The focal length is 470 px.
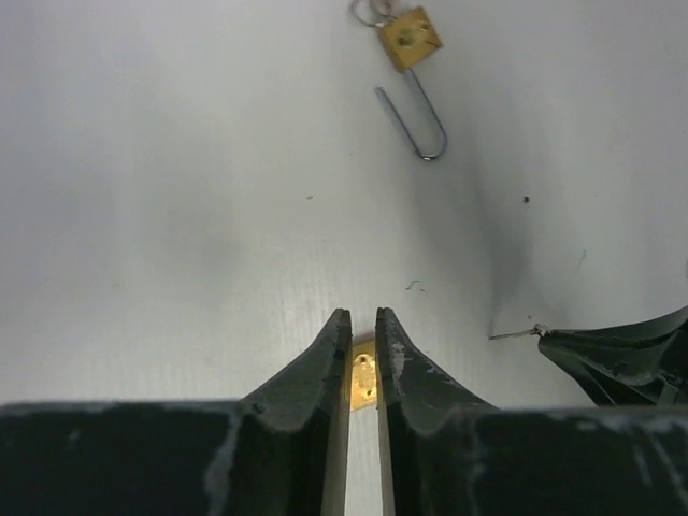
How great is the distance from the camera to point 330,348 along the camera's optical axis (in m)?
0.109

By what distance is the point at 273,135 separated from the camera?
252 mm

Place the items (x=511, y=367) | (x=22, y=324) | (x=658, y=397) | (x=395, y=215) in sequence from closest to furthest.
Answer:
(x=658, y=397) → (x=22, y=324) → (x=395, y=215) → (x=511, y=367)

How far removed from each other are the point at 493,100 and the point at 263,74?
0.480ft

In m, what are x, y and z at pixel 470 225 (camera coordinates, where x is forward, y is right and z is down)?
(0.293, 0.081, -0.021)

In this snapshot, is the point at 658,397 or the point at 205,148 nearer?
the point at 658,397

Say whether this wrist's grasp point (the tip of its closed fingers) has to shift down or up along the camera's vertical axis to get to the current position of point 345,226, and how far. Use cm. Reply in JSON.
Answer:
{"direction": "up", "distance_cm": 3.7}

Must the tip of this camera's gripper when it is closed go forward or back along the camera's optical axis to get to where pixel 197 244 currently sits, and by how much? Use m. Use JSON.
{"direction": "forward", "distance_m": 0.093}

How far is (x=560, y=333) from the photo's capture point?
271mm

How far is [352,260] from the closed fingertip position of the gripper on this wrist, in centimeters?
12.1

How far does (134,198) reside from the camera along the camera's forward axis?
23.2cm

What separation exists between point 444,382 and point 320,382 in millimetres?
24

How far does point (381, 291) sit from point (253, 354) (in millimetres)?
81

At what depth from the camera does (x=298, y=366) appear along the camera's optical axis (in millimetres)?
100

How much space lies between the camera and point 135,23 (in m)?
0.228

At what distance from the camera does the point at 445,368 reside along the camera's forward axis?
0.292 meters

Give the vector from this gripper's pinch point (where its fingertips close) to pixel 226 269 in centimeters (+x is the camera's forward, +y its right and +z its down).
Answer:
(9.8, -6.8, -1.3)

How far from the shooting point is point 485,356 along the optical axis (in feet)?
0.990

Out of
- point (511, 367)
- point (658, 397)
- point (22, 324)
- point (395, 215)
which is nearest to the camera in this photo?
point (658, 397)

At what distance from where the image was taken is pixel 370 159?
270 millimetres

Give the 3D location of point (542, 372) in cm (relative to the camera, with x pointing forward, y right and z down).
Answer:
(31.7, 13.9, 8.0)

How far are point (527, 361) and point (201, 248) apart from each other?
0.736 feet

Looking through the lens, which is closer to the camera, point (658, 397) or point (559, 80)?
point (658, 397)

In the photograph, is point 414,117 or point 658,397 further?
point 414,117

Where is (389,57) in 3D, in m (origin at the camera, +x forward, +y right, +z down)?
(0.269, 0.027, -0.116)

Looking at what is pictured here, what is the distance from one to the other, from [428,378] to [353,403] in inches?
7.27

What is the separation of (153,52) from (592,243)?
30.4 cm
